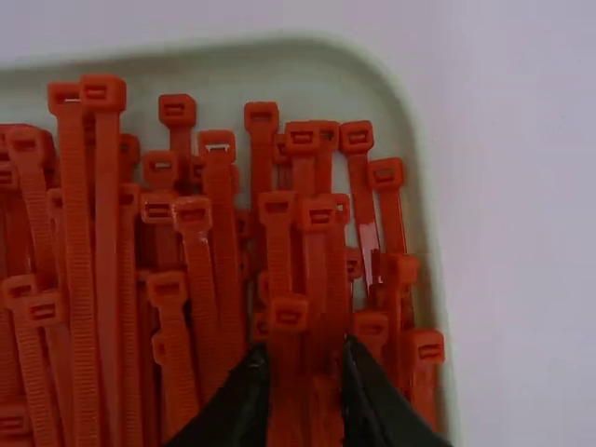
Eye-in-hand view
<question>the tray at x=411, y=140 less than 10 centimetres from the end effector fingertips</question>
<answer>Yes.</answer>
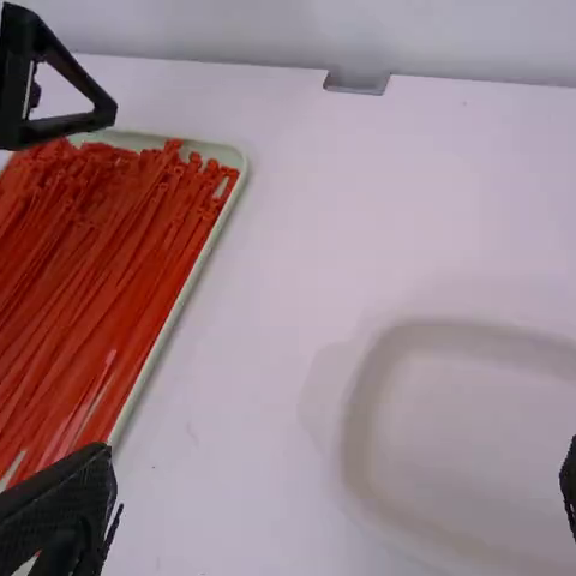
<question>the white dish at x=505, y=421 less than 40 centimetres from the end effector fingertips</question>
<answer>Yes.</answer>
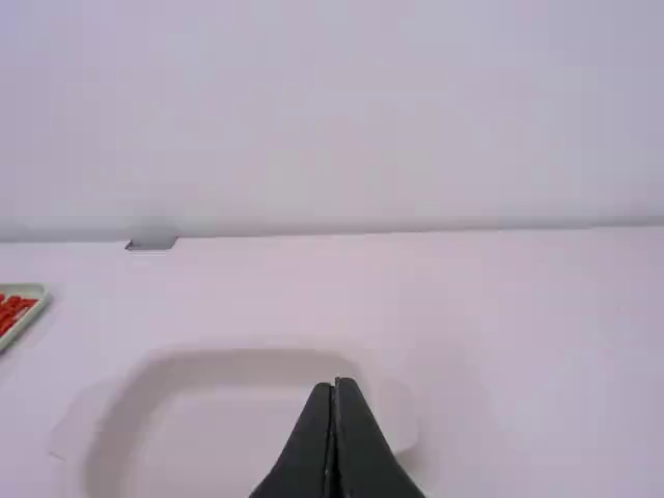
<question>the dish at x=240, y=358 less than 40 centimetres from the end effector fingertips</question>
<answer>Yes.</answer>
